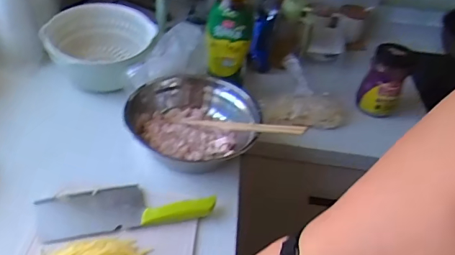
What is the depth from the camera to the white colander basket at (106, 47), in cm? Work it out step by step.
Edges: (38, 31), (158, 31)
True size across the line of sight ≈ 26.5 cm
Apparent size = 158 - 38 = 120 px
Focal length ≈ 430 px
Distance = focal length · true size / apparent size = 430 · 26.5 / 120 = 95.0 cm
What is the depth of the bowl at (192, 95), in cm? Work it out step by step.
Edges: (123, 118), (262, 118)
True size across the line of sight ≈ 26.8 cm
Apparent size = 262 - 123 = 139 px
Distance = focal length · true size / apparent size = 430 · 26.8 / 139 = 82.9 cm
